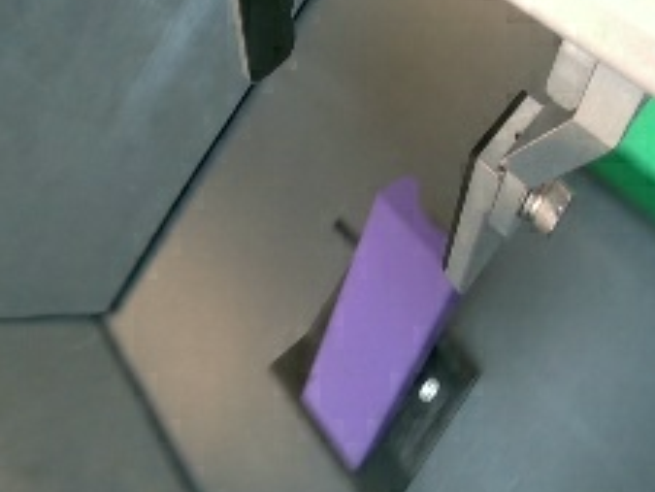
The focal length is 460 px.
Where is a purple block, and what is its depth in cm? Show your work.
Position in the image: (397, 298)
Endpoints: (340, 451), (426, 220)
Span in the image = √((426 - 340)² + (451 - 220)²) = 246 px
True span ≈ 15.2 cm
Depth = focal length × true span / span in the image = 460 × 15.2 / 246 = 28.4 cm
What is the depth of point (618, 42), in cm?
7.2
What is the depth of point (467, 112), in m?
0.373
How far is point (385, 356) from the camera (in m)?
0.280
